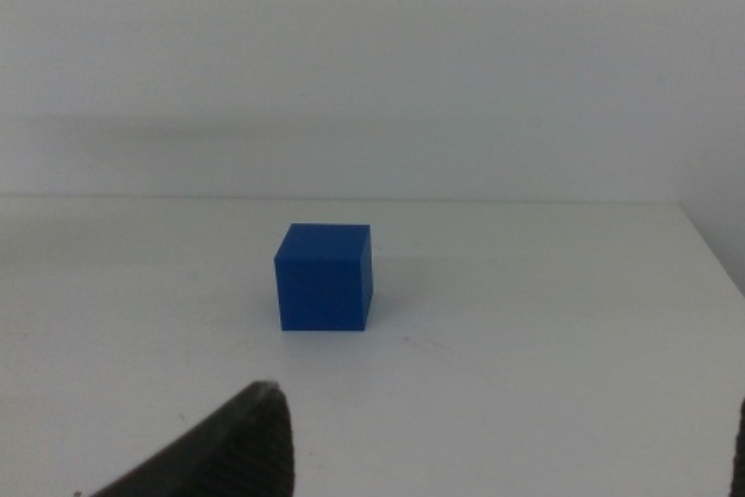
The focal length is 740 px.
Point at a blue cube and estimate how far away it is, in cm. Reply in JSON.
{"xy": [325, 285], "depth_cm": 45.0}
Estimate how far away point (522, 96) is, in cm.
63.2
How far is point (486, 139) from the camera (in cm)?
64.7
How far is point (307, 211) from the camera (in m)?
0.640
